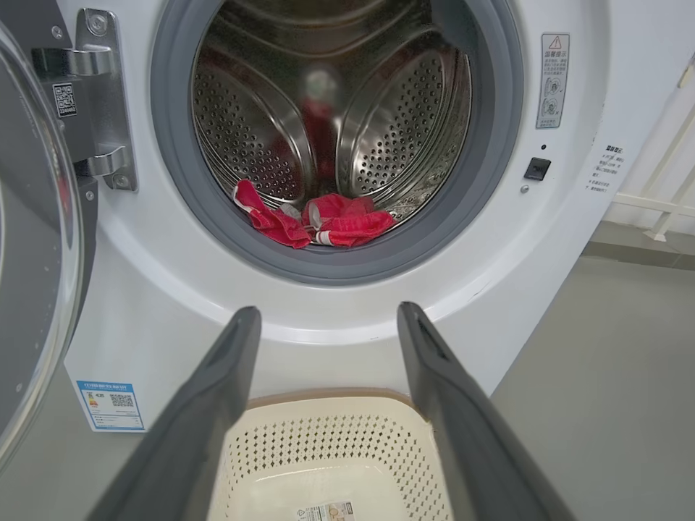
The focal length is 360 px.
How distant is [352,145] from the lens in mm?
626

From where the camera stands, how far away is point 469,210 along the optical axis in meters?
0.360

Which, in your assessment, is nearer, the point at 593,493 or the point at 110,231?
the point at 110,231

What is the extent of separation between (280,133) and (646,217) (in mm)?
1364

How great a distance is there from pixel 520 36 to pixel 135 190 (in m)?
0.340

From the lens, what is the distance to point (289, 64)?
529mm

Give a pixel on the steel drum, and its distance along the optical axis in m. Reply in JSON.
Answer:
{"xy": [266, 150], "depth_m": 0.581}

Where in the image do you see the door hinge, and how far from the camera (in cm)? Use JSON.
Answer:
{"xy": [93, 101], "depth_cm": 23.8}

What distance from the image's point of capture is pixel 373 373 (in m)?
0.456

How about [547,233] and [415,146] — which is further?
[415,146]

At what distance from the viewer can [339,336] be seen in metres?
0.417

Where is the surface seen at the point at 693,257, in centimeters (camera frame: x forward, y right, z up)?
(122.1, 121.1, 1.1)

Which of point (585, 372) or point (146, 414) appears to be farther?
point (585, 372)

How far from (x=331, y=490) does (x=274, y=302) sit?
0.912ft

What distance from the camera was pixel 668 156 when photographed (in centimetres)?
111.9

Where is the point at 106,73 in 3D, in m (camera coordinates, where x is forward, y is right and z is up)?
(0.235, -0.169, 0.131)

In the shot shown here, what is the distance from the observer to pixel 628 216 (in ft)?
4.133

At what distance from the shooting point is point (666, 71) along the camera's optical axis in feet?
0.955

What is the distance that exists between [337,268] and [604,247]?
1.206 m
